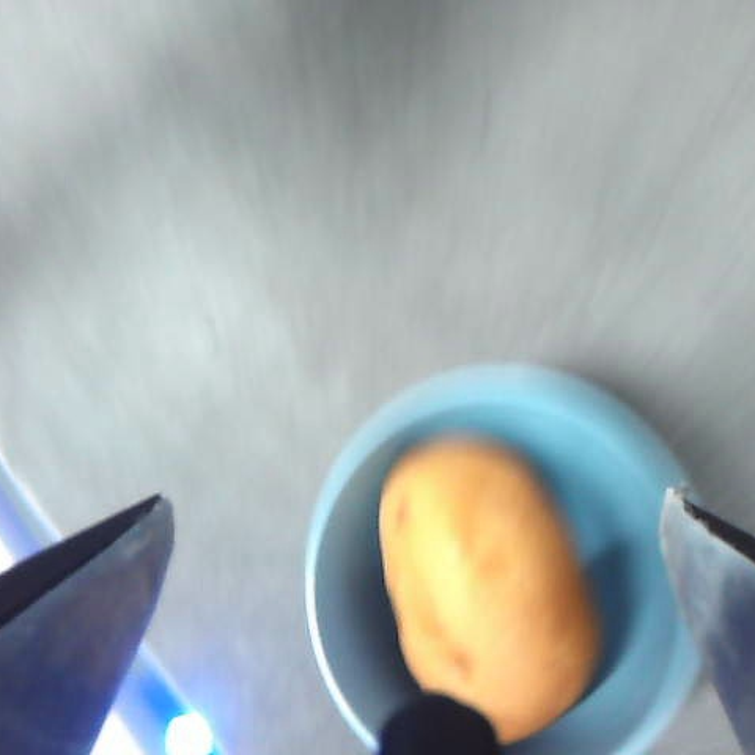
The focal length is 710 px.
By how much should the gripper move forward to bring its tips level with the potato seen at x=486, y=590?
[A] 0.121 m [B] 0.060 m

[B]

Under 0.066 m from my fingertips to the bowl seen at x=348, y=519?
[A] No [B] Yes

[A]

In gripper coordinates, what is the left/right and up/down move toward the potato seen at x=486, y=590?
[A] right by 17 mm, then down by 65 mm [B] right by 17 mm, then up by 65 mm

[A]

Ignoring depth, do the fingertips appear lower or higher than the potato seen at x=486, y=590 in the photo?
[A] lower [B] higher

[B]

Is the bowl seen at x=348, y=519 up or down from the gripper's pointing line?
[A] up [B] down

[B]

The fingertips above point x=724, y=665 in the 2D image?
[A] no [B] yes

[B]

